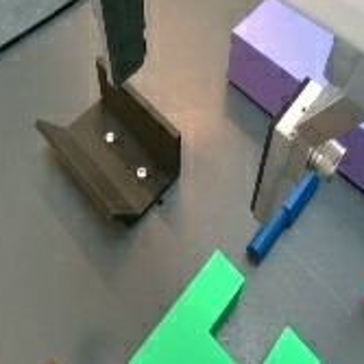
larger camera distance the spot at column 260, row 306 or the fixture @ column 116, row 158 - The fixture @ column 116, row 158
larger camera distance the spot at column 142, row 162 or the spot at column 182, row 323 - The spot at column 142, row 162
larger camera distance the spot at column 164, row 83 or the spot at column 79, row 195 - The spot at column 164, row 83
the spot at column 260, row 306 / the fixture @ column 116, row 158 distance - 181 millimeters
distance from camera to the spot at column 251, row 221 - 334 millimeters
